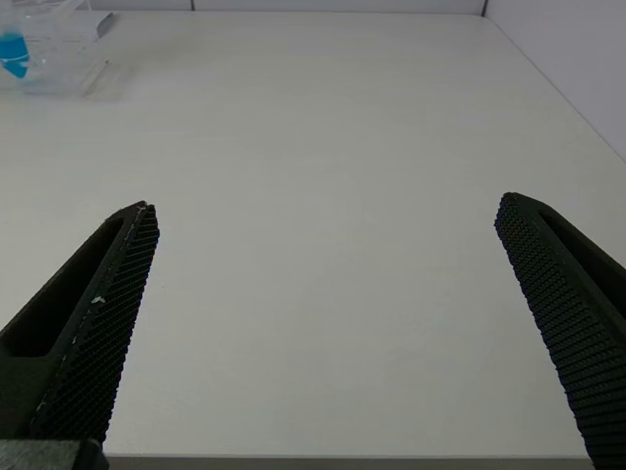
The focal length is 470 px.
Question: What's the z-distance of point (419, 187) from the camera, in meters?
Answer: Close to 0.390m.

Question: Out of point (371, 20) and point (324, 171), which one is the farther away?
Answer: I think point (371, 20).

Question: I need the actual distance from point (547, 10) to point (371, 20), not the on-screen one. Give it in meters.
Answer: I'd say 0.240m.

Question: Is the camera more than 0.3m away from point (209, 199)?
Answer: Yes

